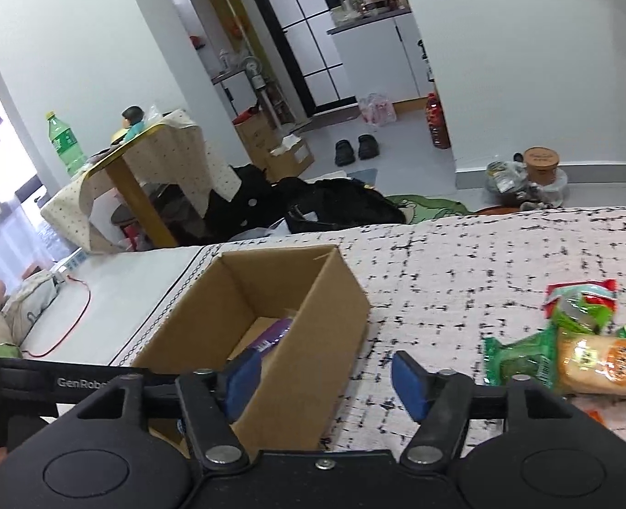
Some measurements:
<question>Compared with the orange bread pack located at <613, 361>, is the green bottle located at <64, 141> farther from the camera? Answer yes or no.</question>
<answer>Yes</answer>
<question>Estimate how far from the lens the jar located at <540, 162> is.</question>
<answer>94.6 centimetres</answer>
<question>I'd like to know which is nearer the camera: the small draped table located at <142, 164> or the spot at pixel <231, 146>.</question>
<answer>The small draped table located at <142, 164></answer>
